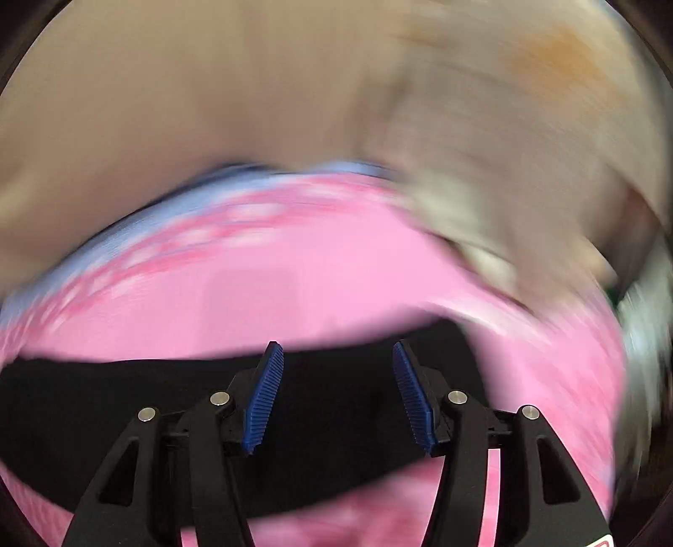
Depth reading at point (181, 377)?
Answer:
0.199 m
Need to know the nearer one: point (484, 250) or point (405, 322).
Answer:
point (405, 322)
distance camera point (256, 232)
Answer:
0.337 m
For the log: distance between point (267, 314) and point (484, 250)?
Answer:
0.263 m
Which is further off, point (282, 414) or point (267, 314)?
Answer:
point (267, 314)
